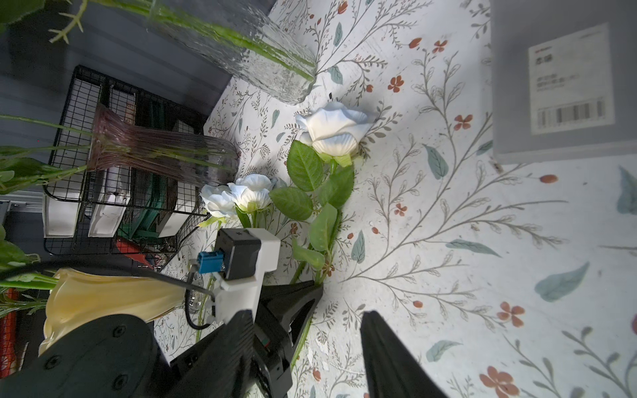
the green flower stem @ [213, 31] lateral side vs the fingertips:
left
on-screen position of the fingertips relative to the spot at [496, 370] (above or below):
above
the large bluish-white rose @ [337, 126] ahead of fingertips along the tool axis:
16.2 centimetres
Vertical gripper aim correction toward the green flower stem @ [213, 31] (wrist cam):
up
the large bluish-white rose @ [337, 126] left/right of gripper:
right
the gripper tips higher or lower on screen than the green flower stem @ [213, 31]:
lower
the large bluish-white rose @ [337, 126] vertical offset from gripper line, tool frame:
4.6 centimetres up
